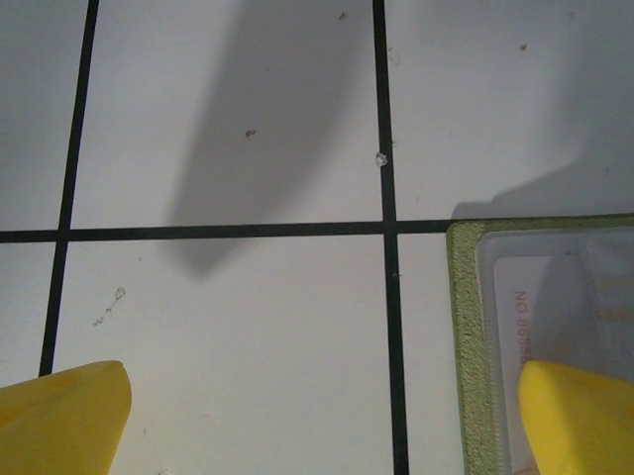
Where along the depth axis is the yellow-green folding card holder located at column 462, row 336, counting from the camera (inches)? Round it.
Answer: 4 inches
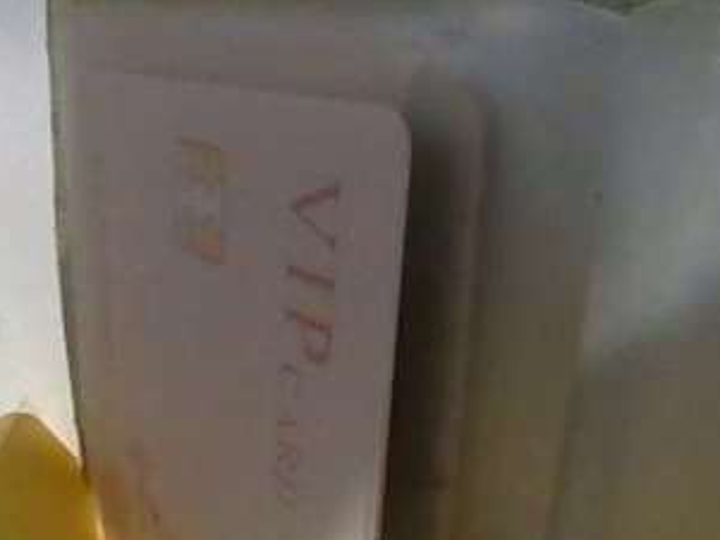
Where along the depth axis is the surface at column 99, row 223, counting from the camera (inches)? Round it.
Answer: 4 inches
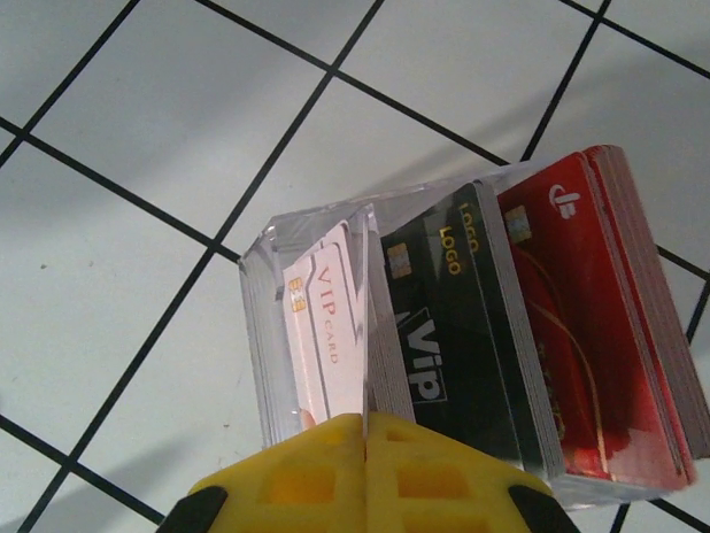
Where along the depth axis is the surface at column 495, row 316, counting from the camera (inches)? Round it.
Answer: 5 inches
